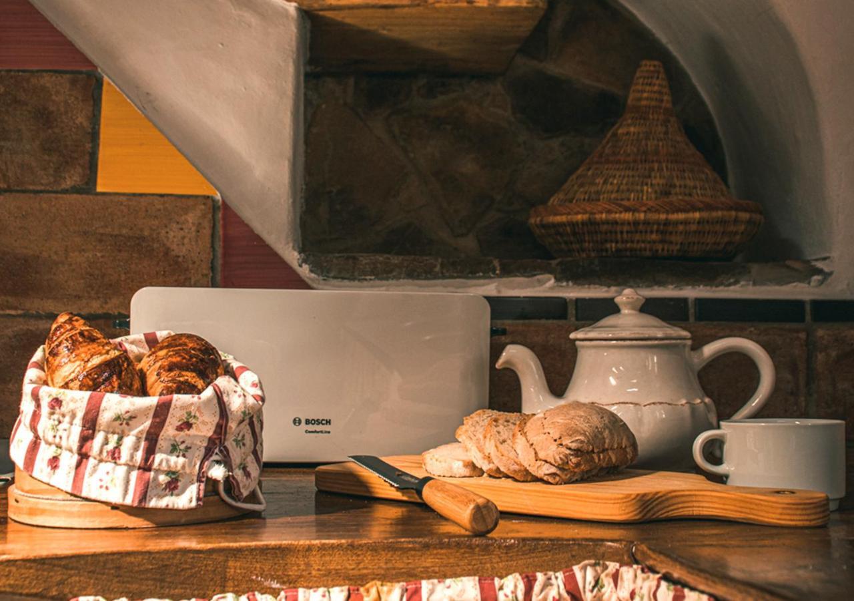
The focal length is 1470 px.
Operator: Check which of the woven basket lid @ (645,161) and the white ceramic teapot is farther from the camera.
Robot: the woven basket lid
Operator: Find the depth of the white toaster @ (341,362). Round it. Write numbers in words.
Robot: one hundred fifty-six centimetres
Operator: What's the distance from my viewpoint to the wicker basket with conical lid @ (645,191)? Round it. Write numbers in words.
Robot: one hundred seventy-eight centimetres
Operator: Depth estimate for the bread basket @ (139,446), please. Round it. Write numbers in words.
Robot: one hundred twenty-one centimetres
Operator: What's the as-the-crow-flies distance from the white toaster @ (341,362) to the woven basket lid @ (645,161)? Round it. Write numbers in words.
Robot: forty-nine centimetres
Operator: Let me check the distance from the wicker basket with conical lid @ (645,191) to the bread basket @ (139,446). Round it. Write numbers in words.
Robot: eighty centimetres
